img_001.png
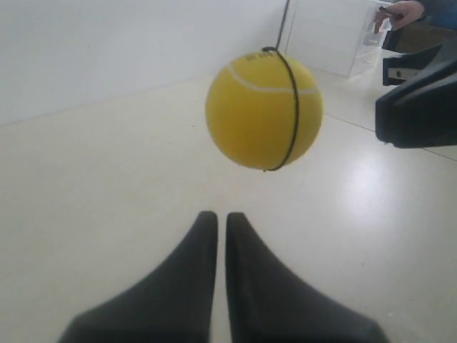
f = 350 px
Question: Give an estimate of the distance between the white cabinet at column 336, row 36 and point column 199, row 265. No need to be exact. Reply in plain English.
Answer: Somewhere around 110 cm.

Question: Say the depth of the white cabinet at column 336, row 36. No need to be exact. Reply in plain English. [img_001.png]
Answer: Close to 106 cm.

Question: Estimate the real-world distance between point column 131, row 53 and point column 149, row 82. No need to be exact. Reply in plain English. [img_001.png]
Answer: 8 cm

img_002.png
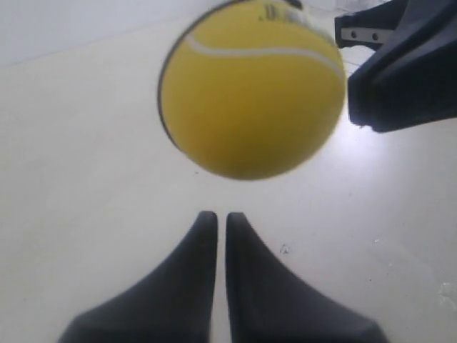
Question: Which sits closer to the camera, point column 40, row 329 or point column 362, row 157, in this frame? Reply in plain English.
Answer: The closer one is point column 40, row 329.

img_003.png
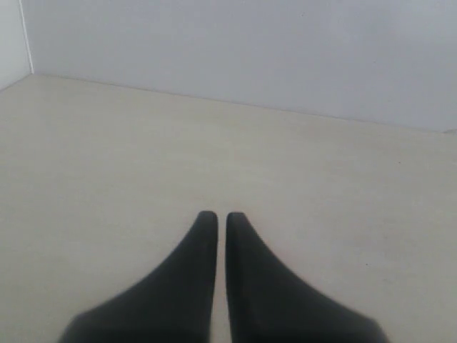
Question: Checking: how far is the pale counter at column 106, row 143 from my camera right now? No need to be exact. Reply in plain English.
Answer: It's roughly 52 cm from the lens.

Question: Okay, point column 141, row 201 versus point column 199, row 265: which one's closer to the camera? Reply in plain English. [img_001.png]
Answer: Point column 199, row 265 sits closer.

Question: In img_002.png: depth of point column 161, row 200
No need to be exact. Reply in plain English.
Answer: Around 33 cm.

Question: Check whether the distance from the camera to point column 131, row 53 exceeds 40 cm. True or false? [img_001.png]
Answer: true

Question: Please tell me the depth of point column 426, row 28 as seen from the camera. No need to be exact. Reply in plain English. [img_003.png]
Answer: Depth: 57 cm.

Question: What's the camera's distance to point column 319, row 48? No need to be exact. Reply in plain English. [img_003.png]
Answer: I'd estimate 60 cm.

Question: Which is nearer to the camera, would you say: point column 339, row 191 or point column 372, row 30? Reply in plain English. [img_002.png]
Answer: I'd say point column 372, row 30.

